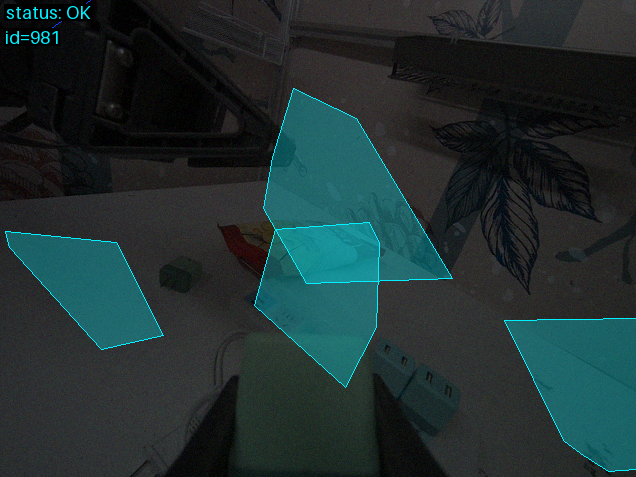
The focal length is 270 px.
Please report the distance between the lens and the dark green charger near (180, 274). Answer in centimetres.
35.6 cm.
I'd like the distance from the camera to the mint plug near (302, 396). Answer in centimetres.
7.6 cm.
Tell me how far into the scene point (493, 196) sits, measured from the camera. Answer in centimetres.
57.2 cm.
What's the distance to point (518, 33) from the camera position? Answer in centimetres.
50.4 cm.
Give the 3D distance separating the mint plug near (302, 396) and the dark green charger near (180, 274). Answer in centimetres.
33.5 cm.
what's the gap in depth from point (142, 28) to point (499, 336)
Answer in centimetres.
38.2 cm.
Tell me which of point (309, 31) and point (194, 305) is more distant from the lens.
Point (309, 31).
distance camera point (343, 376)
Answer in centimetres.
7.8 cm.
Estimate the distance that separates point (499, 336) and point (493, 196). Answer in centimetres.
26.1 cm.
